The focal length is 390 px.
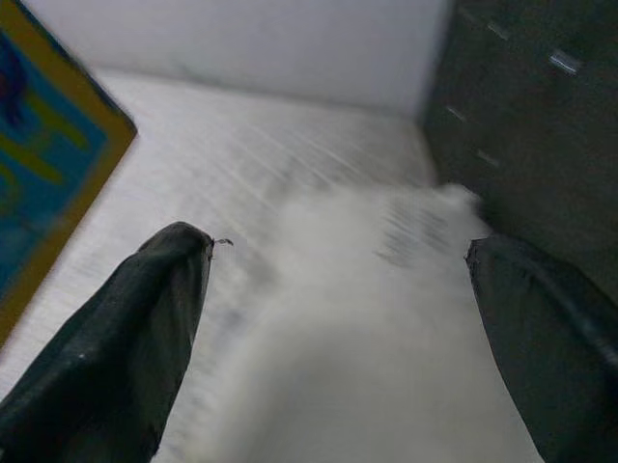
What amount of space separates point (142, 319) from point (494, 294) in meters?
0.076

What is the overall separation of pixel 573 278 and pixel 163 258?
77 millimetres

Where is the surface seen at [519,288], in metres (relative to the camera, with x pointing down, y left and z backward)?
(0.012, -0.043, -0.080)

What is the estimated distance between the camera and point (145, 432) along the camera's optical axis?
0.068 metres

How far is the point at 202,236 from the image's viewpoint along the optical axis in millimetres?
95

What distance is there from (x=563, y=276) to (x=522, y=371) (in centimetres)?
2.2

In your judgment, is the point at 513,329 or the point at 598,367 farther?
the point at 513,329

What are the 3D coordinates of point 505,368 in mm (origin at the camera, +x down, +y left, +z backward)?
(31, -44, -87)

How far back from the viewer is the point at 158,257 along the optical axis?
7.5 cm

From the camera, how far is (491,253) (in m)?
0.092

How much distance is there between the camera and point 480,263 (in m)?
0.100

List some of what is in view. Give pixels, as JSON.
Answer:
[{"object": "pillow", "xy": [386, 319]}]

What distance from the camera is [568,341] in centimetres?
6.6

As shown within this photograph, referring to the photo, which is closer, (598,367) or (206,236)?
(598,367)

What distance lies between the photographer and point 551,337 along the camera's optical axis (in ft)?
0.229

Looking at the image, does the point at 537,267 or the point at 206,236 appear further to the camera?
the point at 206,236

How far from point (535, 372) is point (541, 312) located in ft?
0.041

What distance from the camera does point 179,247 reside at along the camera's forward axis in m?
0.082
